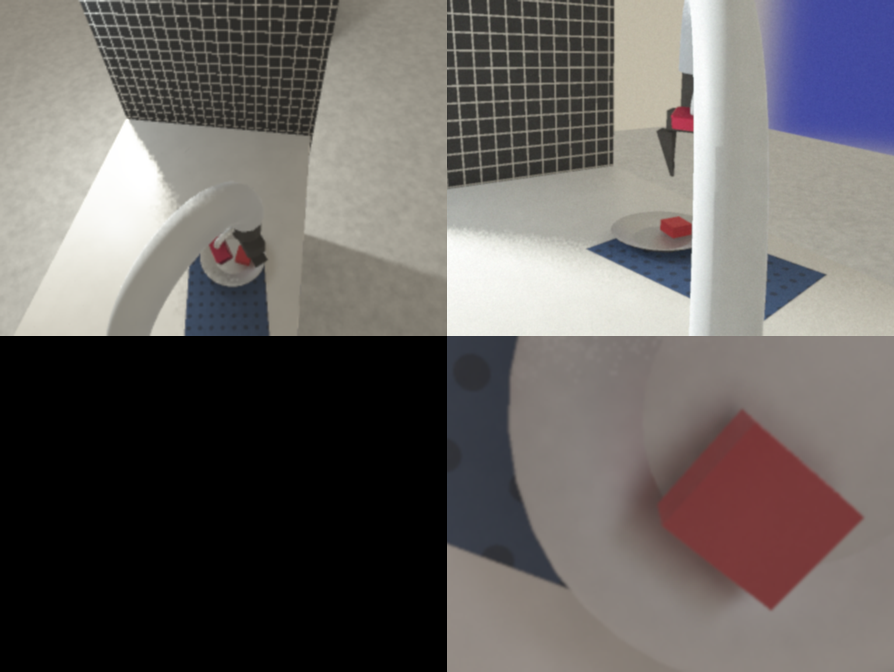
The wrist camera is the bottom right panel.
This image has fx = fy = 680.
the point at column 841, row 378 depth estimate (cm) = 21.5
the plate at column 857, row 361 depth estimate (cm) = 21.4
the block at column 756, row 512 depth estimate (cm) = 20.2
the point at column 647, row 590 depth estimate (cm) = 22.2
